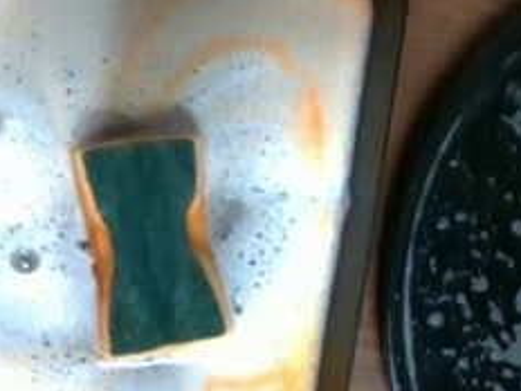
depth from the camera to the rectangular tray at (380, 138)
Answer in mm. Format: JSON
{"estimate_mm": 349}
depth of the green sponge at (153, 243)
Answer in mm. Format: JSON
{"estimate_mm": 303}
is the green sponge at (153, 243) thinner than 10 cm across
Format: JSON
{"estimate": true}
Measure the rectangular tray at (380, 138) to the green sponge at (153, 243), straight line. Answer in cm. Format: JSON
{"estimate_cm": 12}
